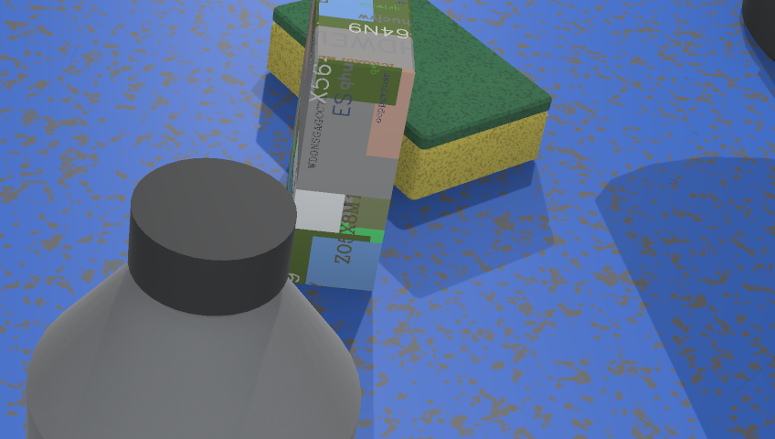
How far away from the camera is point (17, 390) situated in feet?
1.352

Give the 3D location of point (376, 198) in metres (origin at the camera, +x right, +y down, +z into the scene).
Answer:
(-0.003, -0.006, 0.446)

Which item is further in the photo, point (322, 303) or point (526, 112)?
point (526, 112)

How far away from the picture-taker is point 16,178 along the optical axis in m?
0.488

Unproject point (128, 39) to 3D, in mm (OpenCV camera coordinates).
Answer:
(-103, -71, 569)

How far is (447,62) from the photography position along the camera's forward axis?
0.536m

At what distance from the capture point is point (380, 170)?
0.439 m

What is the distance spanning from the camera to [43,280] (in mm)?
450

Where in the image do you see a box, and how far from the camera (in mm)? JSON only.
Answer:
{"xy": [348, 137], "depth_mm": 432}

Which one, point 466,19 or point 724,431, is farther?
point 466,19

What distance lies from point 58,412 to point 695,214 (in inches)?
12.69

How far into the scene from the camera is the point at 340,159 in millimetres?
437

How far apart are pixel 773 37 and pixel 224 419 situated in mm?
435

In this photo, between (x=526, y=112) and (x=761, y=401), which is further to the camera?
(x=526, y=112)

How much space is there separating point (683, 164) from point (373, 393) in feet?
0.621

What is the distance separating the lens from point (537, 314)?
1.557 ft

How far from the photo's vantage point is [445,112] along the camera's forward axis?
50.9 centimetres

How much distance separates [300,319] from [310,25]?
211 millimetres
